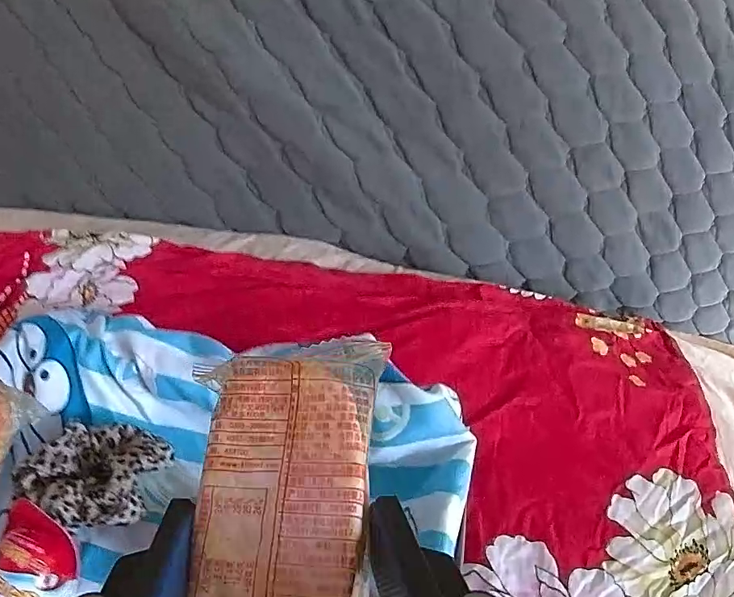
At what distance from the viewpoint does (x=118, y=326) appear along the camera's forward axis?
279mm

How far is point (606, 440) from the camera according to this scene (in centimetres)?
32.0

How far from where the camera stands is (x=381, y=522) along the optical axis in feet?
0.317

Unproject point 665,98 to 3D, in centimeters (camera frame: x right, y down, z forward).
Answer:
(28.2, -19.4, 38.1)

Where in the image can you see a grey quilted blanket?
(331, 61)

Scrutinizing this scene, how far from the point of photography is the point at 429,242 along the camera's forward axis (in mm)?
530

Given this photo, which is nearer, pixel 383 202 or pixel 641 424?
pixel 641 424

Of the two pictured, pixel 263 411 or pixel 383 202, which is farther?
pixel 383 202

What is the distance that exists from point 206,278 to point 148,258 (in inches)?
2.90

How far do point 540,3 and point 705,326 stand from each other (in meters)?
0.382

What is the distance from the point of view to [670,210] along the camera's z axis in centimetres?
43.7

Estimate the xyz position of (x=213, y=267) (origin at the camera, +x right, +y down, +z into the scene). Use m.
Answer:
(-0.141, -0.031, 0.451)

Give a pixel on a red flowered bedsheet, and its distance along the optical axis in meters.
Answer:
(575, 398), 0.348 meters

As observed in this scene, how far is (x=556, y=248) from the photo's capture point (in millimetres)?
513

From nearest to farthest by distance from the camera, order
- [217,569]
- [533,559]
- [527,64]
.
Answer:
[217,569]
[533,559]
[527,64]

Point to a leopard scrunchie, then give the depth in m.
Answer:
(92, 468), 0.224 m

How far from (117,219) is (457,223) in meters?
0.404

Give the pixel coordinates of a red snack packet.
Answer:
(32, 566)

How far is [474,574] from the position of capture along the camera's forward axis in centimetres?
24.0

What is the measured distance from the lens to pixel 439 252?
0.534 metres

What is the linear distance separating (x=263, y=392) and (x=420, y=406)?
6.07 inches
